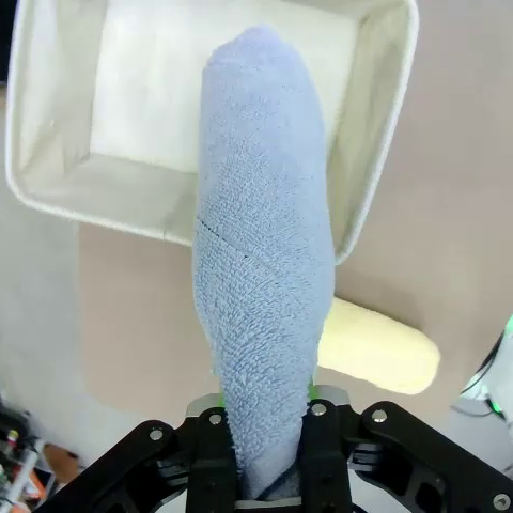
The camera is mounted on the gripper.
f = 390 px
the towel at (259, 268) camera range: 13.1 cm
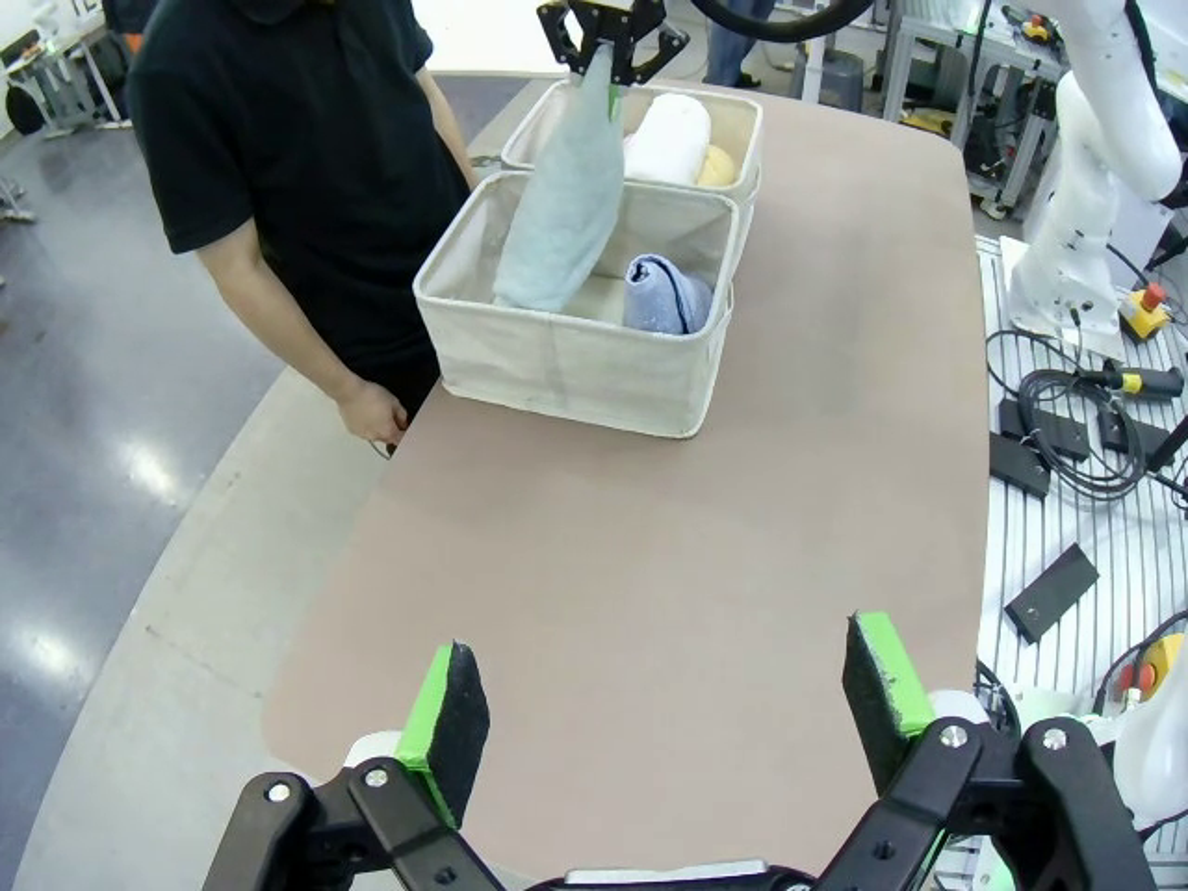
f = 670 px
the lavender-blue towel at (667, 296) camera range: 54.7 cm
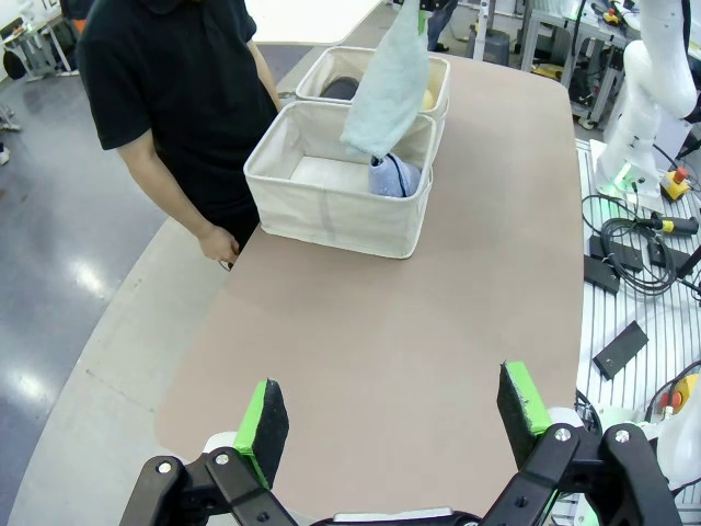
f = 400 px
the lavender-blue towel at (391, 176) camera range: 54.9 cm
